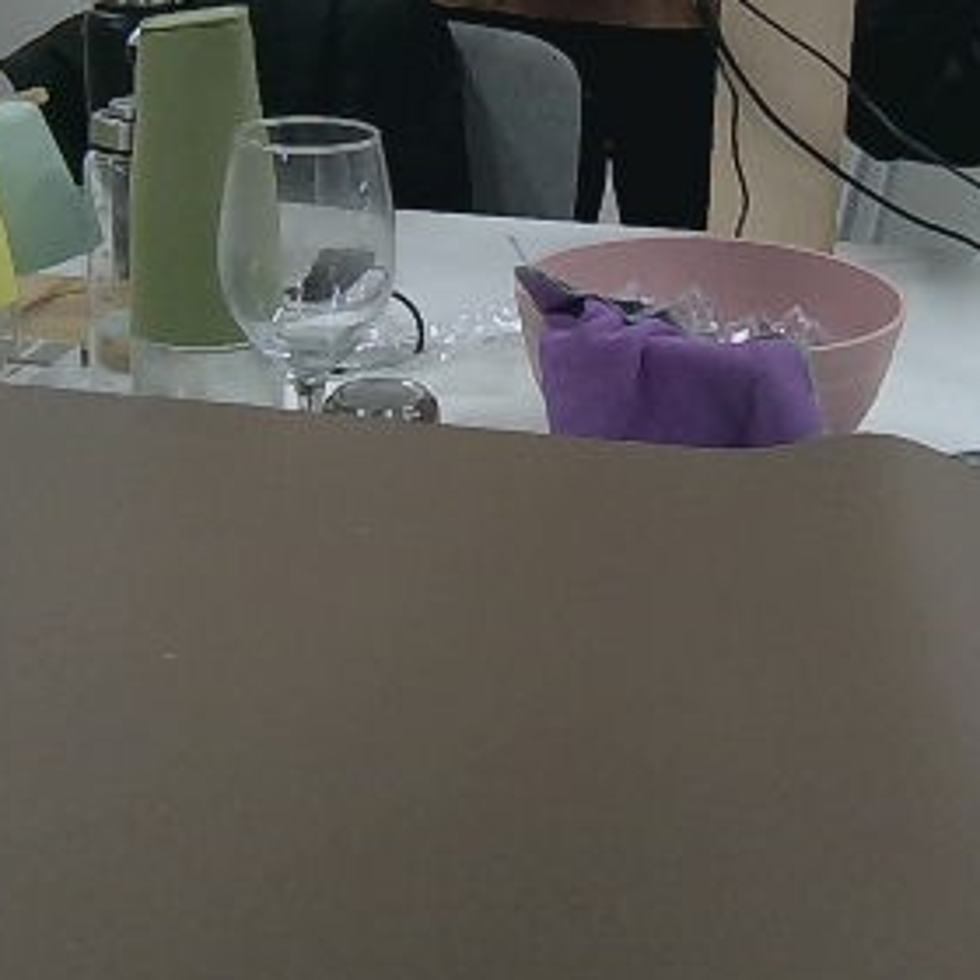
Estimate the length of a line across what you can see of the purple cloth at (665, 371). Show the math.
Actual size ≈ 12.2 cm
Edges: (542, 356), (812, 390)
Size in pixels = sqrt((812 - 542)^2 + (390 - 356)^2) = 272 px
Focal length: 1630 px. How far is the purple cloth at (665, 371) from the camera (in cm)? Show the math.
Depth = focal length * actual size / size in pixels = 1630 * 12.2 / 272 = 73.1 cm
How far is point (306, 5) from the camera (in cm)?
140.6
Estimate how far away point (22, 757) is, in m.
0.404
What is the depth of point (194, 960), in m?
0.339
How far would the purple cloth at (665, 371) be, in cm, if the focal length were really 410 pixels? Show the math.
Depth = focal length * actual size / size in pixels = 410 * 12.2 / 272 = 18.4 cm
